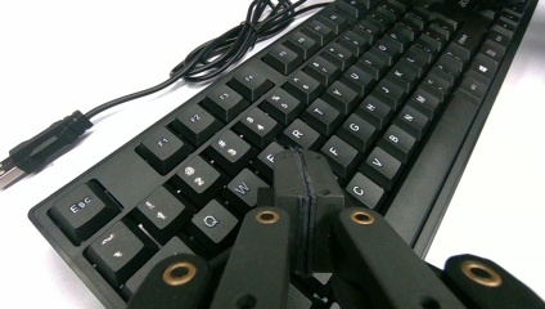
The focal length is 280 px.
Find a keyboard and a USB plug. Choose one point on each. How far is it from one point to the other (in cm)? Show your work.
Keyboard: at (369, 88), depth ≈ 16.2 cm
USB plug: at (35, 152), depth ≈ 12.4 cm
Gap in the image plane ≈ 16.7 cm
Depth gap = 16.2 − 12.4 = 3.8 cm
Straight-line distance = √(gap in the image plane² + depth gap²) = √(16.7² + 3.8²) = 17.1 cm
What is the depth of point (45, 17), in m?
0.191
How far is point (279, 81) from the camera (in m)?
0.155
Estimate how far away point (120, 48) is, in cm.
18.2
